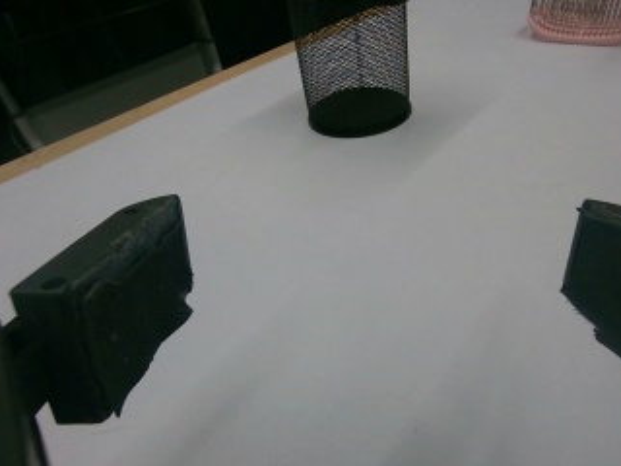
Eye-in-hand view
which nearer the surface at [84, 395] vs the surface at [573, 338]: surface at [84, 395]
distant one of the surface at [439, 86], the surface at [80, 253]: surface at [439, 86]
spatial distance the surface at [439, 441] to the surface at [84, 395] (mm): 108
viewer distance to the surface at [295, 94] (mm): 407
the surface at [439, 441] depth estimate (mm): 134
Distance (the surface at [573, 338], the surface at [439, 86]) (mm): 272
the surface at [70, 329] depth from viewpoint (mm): 68
